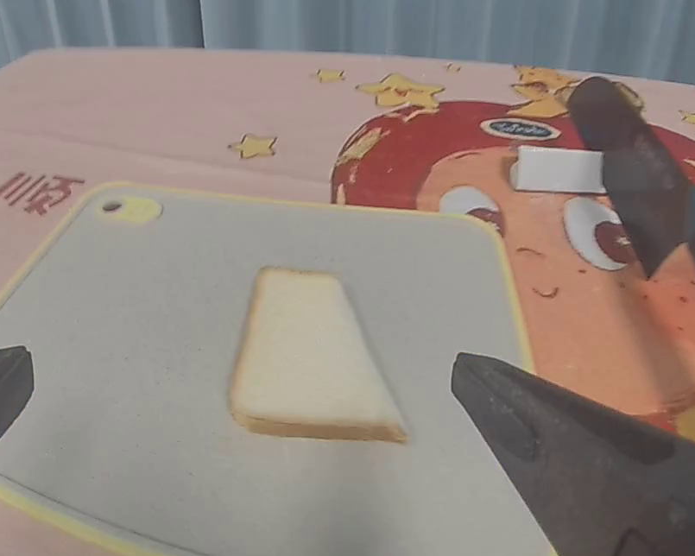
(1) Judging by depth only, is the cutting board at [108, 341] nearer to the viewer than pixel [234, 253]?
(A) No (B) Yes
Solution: (B) Yes
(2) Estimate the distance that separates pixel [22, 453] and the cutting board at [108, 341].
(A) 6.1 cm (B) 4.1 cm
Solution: (A) 6.1 cm
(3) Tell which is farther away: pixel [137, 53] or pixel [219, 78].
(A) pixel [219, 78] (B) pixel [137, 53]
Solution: (B) pixel [137, 53]
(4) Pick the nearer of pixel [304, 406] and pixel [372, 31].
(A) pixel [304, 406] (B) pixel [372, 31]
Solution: (A) pixel [304, 406]
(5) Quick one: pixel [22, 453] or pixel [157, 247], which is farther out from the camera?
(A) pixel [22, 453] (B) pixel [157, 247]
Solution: (B) pixel [157, 247]
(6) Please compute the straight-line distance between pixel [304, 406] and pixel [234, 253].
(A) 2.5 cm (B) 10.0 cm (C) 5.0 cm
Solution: (B) 10.0 cm
